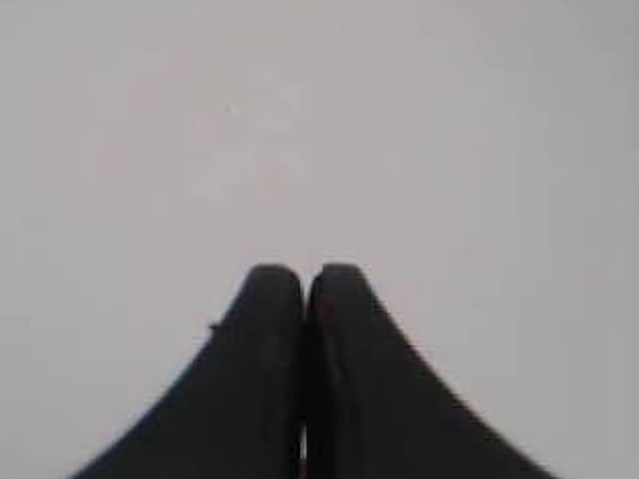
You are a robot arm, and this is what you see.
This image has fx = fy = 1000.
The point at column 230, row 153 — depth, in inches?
17.2 inches or so.
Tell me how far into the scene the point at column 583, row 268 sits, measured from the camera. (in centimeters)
Close to 39.7 centimeters.
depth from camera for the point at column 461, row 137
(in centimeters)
Depth: 45.8 centimeters.
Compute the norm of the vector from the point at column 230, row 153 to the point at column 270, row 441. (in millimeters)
Estimated: 363 millimeters.
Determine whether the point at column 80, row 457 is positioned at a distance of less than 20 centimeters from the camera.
No
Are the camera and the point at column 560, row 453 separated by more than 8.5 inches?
Yes
